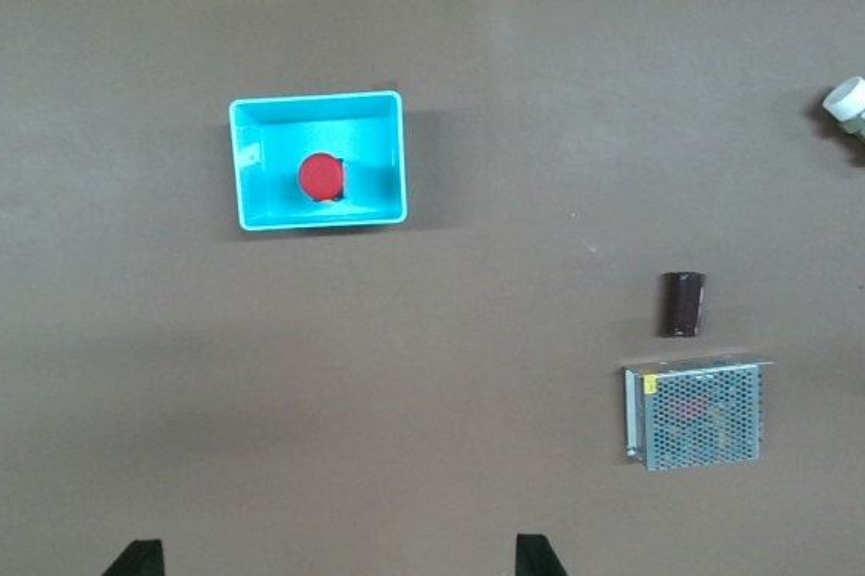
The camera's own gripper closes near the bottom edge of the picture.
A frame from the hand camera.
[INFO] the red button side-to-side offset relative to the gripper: 4.0 cm left.
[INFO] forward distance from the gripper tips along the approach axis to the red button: 33.9 cm.
